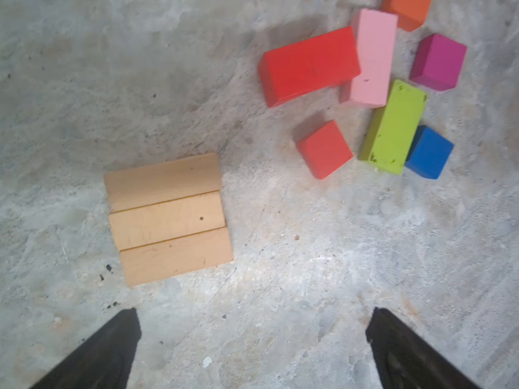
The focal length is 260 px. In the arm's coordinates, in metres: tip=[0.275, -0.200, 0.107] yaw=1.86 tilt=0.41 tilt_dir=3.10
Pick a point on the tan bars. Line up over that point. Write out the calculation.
Tan bars: pixel (170, 219)
Spot straight below the gripper: (234, 233)
Offset right in the image ≈ -0.045 m
Offset up in the image ≈ 0.016 m
Image right, in the arm's axes = (cos(yaw), sin(yaw)) = (cos(1.86), sin(1.86)) = (-0.285, 0.958)
Image up, in the arm's axes = (-sin(yaw), cos(yaw)) = (-0.958, -0.285)
Move = offset right · image right + offset up · image up = -0.045 · (-0.285, 0.958) + 0.016 · (-0.958, -0.285) = (-0.003, -0.048) m
New position = tip + move = (0.275, -0.200) + (-0.003, -0.048) = (0.272, -0.248) m
Distance to move = √((-0.003)² + (-0.048)²) = 0.048 m
Lined up before moving (within 0.02 m)? 0.048 ≥ 0.02, so no
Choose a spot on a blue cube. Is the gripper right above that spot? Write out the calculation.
Blue cube: pixel (429, 152)
Spot straight below the gripper: (234, 233)
Offset right in the image ≈ 0.149 m
Offset up in the image ≈ 0.058 m
Image right, in the arm's axes = (cos(yaw), sin(yaw)) = (cos(1.86), sin(1.86)) = (-0.285, 0.958)
Image up, in the arm's axes = (-sin(yaw), cos(yaw)) = (-0.958, -0.285)
Move = offset right · image right + offset up · image up = 0.149 · (-0.285, 0.958) + 0.058 · (-0.958, -0.285) = (-0.098, 0.126) m
New position = tip + move = (0.275, -0.200) + (-0.098, 0.126) = (0.177, -0.074) m
Distance to move = √((-0.098)² + 0.126²) = 0.160 m
Lined up (within 0.02 m)? 0.160 ≥ 0.02, so no
